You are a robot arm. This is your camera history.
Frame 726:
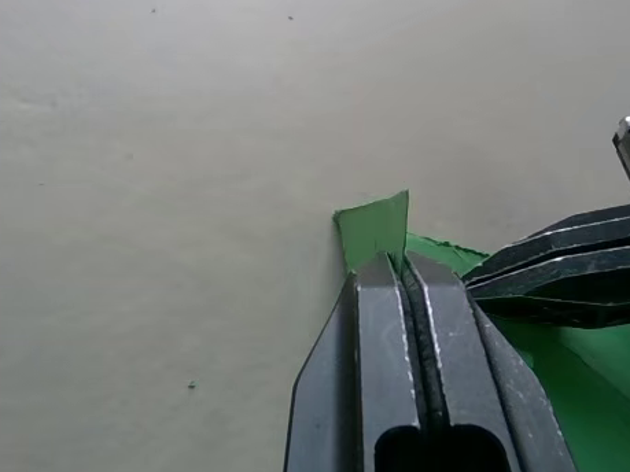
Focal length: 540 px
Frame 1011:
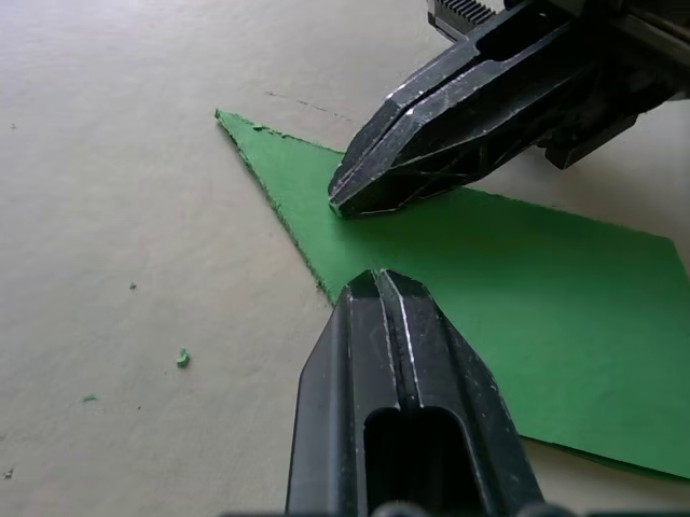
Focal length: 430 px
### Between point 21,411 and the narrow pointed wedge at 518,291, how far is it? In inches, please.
4.5 inches.

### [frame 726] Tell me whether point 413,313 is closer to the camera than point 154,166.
Yes.

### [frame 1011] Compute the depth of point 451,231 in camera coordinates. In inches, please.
4.7 inches.

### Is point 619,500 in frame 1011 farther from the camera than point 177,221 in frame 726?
No.

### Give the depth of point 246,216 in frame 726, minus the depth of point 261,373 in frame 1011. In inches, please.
2.3 inches.

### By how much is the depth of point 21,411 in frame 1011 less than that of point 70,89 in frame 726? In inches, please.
3.0 inches.

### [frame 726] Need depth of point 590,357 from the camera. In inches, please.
6.2 inches.

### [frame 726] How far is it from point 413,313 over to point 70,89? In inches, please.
5.0 inches.

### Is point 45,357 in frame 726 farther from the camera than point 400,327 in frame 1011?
Yes.

